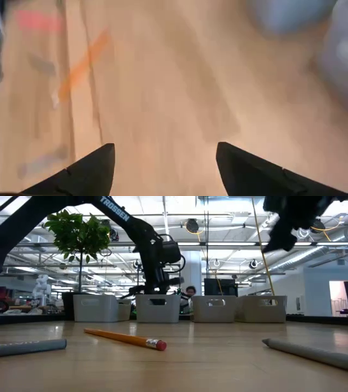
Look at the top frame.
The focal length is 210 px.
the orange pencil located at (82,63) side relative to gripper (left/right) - left
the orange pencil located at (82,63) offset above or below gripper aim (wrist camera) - 1.1cm up
